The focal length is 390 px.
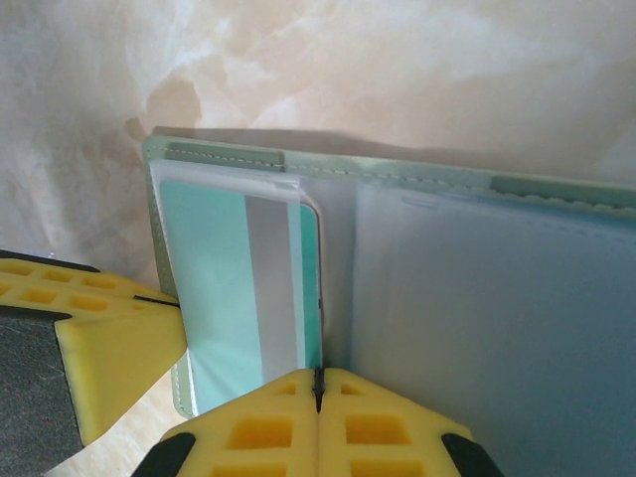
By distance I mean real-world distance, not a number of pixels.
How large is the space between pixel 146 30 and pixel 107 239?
8.4 cm

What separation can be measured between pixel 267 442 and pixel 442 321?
0.129 ft

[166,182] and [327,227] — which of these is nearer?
[327,227]

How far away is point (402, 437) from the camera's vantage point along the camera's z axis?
0.219ft

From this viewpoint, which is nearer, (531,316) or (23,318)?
(531,316)

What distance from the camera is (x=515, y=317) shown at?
65 mm

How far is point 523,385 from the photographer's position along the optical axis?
2.64 inches

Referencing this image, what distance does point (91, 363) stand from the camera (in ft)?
0.32

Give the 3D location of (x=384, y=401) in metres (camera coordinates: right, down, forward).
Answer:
(0.012, 0.030, 0.073)

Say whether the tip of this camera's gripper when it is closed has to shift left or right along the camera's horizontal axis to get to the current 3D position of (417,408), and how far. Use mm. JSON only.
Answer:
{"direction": "right", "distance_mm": 17}

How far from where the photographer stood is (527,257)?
0.06m

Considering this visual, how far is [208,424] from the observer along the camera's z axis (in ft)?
0.22

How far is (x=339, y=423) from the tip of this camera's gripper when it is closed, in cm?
2.7

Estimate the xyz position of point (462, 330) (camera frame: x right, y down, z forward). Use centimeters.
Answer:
(2.6, 1.6, 7.1)

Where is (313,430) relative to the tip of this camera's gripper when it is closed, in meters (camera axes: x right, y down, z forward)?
(-0.001, -0.004, -0.029)

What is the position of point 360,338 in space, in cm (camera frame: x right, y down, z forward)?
(0.9, 2.1, 8.5)

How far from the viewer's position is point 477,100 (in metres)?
0.07

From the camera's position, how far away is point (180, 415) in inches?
6.00

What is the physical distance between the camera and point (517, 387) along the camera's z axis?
0.222ft

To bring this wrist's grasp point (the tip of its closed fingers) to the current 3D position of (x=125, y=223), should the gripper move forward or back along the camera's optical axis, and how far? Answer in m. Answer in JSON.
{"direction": "forward", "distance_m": 0.052}

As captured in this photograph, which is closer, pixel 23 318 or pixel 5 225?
pixel 23 318

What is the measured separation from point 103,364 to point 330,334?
0.196 ft

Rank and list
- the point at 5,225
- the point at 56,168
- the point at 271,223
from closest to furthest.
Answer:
the point at 271,223 → the point at 56,168 → the point at 5,225

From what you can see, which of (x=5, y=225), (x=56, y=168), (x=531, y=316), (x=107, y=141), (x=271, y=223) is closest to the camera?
(x=531, y=316)

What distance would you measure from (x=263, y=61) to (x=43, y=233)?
0.17 m

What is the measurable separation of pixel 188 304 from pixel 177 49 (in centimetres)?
7.3

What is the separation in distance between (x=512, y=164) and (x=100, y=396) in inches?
4.27
